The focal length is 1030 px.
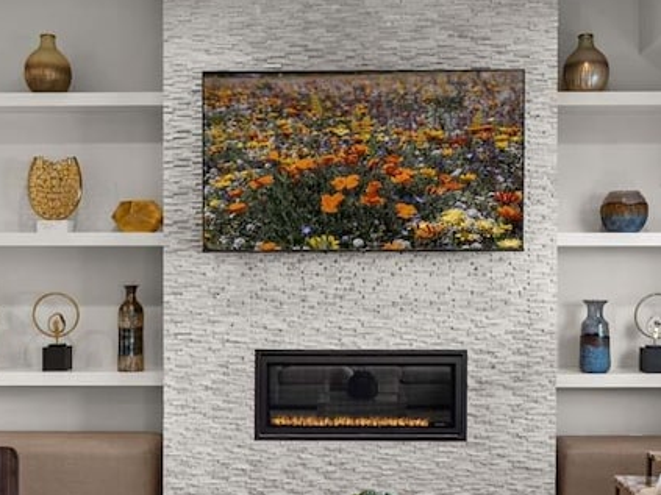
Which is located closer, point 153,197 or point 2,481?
point 2,481

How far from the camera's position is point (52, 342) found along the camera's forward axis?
559 centimetres

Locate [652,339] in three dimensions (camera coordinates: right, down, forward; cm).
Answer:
(172, 49, 544)

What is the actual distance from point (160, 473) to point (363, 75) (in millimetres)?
2257

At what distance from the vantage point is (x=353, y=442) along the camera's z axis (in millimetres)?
5033

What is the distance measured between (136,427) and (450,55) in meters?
2.57

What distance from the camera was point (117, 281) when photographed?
561 cm

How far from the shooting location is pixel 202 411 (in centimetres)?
508

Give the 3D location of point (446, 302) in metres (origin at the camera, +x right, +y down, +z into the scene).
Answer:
(0.56, 0.27, 5.01)

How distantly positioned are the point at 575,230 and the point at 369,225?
124 cm

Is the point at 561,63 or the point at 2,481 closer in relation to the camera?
the point at 2,481

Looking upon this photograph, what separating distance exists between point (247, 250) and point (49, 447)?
143cm

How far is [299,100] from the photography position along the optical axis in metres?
4.99

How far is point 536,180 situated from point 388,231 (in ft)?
2.53

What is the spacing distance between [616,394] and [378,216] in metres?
1.70

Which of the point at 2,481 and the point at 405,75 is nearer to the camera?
the point at 2,481

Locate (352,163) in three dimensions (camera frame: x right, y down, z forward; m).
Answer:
(0.11, -0.41, 4.96)

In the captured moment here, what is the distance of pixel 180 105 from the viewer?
5095 mm

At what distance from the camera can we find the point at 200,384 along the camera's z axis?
16.7 ft

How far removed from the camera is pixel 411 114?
496 centimetres

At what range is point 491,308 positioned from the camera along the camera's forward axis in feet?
16.4
